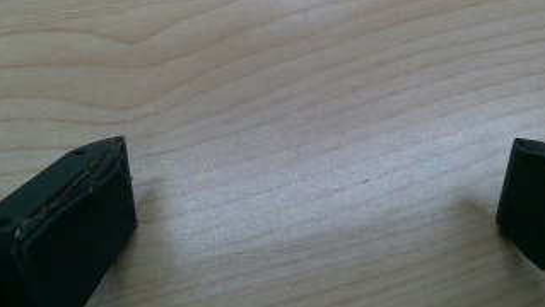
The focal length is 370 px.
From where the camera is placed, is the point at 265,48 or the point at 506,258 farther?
the point at 265,48

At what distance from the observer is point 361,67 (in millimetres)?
115

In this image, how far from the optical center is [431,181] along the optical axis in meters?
0.10

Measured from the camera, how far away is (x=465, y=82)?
11.2cm

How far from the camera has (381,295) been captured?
0.09m

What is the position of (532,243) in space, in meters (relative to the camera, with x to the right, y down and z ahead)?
(0.053, 0.018, 0.074)

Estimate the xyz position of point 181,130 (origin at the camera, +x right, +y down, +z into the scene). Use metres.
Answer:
(-0.026, -0.007, 0.107)

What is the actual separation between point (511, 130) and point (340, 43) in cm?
5.7

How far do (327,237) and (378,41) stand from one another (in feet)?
0.21

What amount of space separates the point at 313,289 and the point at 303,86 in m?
0.06

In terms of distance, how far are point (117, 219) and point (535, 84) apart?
0.12 m

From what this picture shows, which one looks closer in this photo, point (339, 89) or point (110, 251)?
point (110, 251)

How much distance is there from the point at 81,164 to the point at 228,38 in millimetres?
66

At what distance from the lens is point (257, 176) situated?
10.2cm

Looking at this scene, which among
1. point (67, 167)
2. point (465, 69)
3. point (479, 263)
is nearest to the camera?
point (67, 167)

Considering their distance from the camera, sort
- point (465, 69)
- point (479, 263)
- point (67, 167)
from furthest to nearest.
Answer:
point (465, 69) > point (479, 263) > point (67, 167)

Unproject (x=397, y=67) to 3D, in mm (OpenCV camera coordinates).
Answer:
(39, -27, 114)

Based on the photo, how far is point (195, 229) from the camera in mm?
96

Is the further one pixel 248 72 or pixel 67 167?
pixel 248 72

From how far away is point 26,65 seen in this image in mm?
117

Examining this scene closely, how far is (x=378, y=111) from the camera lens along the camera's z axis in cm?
10.8

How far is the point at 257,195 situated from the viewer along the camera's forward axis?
0.327 feet
